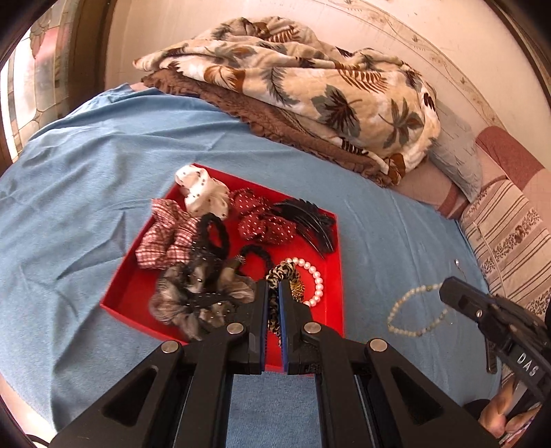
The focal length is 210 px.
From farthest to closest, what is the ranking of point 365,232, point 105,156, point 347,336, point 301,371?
point 365,232, point 105,156, point 347,336, point 301,371

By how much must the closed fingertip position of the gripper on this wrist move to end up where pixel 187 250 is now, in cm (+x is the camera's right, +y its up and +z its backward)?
(-8.7, 1.5, -7.2)

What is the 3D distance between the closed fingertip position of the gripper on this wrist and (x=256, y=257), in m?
0.129

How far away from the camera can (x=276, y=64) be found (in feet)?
1.361

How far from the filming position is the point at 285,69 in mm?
416

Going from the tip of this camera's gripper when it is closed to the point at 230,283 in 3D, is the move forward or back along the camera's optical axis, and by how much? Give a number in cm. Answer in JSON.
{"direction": "forward", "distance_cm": 6.1}

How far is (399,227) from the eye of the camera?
43.9 centimetres

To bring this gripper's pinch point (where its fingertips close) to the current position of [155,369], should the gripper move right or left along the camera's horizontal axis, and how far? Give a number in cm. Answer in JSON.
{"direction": "left", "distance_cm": 4.0}

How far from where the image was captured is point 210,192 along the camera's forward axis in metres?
0.239

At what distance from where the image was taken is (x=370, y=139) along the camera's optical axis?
0.470 m

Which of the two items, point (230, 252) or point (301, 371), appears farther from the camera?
point (230, 252)

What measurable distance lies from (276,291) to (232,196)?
0.166 m

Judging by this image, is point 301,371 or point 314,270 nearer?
point 301,371

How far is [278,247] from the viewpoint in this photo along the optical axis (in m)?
0.283

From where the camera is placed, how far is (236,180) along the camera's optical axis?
11.72 inches

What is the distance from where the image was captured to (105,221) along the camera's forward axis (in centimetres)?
21.0

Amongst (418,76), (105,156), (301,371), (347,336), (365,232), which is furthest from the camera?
(418,76)

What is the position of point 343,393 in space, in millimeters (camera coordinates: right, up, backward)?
(20, -47, -45)

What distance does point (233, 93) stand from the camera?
18.19 inches

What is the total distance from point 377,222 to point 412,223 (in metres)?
0.165

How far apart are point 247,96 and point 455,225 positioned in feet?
2.935

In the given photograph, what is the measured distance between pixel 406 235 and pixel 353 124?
11.56 inches

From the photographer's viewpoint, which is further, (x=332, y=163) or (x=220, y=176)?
(x=332, y=163)

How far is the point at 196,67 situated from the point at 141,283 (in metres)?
0.534

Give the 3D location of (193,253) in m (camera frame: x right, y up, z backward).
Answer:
(-0.072, -0.021, -0.180)

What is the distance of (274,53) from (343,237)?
0.483 m

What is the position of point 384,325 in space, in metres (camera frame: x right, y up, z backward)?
(0.165, -0.140, -0.259)
